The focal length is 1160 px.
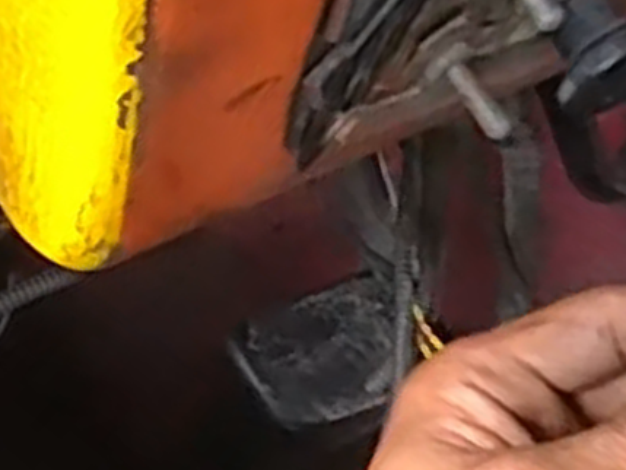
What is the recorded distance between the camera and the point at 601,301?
287mm

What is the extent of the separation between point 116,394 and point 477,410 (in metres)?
0.477

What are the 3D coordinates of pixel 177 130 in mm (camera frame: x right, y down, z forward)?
(-26, -20, 220)

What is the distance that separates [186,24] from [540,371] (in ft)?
0.462

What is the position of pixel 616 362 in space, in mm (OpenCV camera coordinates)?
(71, 30, 288)

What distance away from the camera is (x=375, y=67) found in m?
0.246

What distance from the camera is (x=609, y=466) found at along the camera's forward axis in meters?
0.256

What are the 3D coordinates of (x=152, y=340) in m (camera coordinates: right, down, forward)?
(-0.101, 0.067, 0.724)

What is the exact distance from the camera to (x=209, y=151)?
23.6cm

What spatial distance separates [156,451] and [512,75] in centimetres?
50.7

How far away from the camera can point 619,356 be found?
287 millimetres

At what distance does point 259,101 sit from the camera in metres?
0.229

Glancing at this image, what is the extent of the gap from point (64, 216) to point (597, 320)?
0.422 ft

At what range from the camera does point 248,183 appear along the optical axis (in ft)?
0.855

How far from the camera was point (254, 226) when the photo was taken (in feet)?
2.401

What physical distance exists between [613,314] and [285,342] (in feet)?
0.808

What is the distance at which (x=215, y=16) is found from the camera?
0.194 metres
